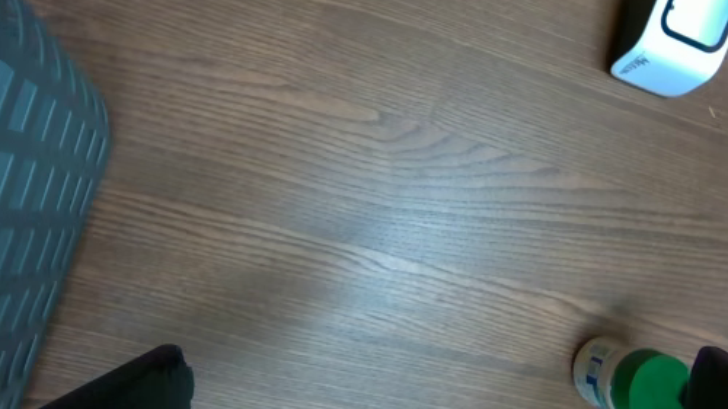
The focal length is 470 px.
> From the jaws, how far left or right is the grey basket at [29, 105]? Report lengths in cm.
Left 18.9cm
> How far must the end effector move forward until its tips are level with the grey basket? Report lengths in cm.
Approximately 15.3cm
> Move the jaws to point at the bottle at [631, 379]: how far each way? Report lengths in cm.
Right 16.6cm and down 21.5cm
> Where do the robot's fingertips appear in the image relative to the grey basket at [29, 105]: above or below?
Below
